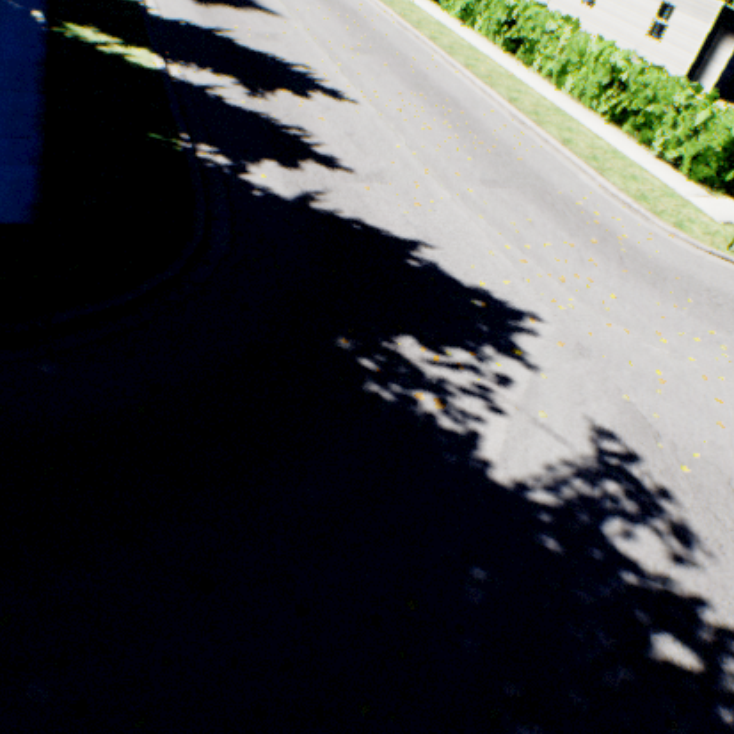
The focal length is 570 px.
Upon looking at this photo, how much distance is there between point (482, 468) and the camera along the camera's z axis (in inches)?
230

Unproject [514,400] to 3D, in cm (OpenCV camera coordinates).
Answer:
(178, 39, 667)

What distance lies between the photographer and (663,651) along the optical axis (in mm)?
4791

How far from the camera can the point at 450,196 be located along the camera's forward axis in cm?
1039

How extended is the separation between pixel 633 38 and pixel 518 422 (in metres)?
26.8

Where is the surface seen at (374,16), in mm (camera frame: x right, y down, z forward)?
(344, -12593, 19908)

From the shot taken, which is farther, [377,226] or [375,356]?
[377,226]

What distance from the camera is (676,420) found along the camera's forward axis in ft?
23.0

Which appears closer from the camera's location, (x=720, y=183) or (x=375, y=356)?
(x=375, y=356)

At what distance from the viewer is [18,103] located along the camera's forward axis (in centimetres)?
932

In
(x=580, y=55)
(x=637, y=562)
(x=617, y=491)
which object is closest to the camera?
(x=637, y=562)

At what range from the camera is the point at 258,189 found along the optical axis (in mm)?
9133

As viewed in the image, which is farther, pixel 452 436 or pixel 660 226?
pixel 660 226

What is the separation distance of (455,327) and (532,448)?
2.02 m

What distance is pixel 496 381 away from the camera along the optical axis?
686 centimetres

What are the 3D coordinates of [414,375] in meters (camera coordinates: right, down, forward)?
(0.60, 0.09, 6.64)

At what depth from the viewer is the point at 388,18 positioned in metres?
20.2

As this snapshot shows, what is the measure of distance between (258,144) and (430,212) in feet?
11.2

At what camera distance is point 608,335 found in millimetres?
8091

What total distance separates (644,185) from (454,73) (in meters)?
7.19

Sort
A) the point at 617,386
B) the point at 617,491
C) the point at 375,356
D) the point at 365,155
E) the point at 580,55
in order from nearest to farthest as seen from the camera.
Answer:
the point at 617,491 < the point at 375,356 < the point at 617,386 < the point at 365,155 < the point at 580,55

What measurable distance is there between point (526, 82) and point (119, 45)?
11835 mm

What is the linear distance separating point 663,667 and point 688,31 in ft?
88.3
